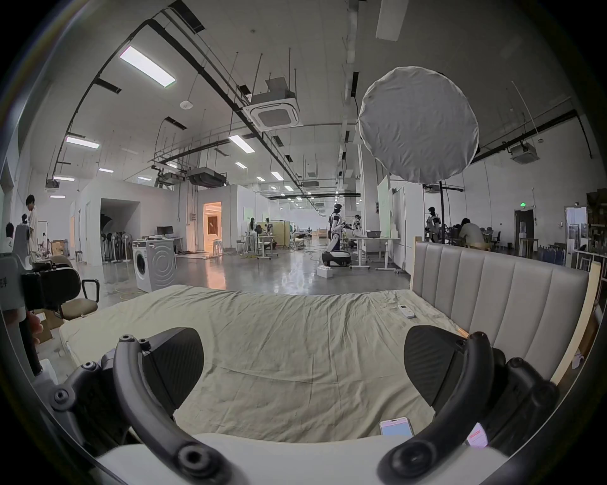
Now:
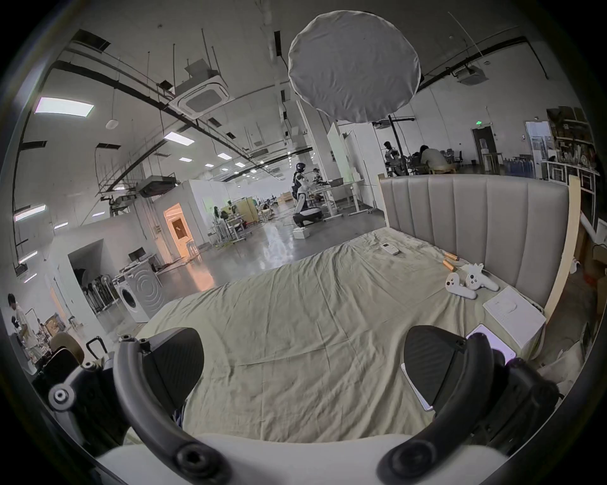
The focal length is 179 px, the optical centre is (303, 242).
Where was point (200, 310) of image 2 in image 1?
[204, 304]
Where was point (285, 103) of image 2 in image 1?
[347, 144]
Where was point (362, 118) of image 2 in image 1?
[415, 178]
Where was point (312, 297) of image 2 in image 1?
[317, 333]
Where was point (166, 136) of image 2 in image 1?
[230, 137]
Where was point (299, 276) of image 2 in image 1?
[310, 309]
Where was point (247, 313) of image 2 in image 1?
[248, 324]
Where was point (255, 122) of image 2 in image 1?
[314, 153]
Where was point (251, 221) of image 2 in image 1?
[281, 244]
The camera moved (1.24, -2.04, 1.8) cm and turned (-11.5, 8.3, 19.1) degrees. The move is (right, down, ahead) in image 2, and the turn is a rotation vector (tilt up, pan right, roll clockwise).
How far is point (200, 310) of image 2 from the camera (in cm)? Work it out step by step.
In image 1: (204, 304)
Lens distortion: too large to triangulate
Depth ≈ 94.2 cm
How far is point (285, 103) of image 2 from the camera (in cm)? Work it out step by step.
In image 1: (347, 144)
Lens distortion: too large to triangulate
Depth ≈ 570.8 cm
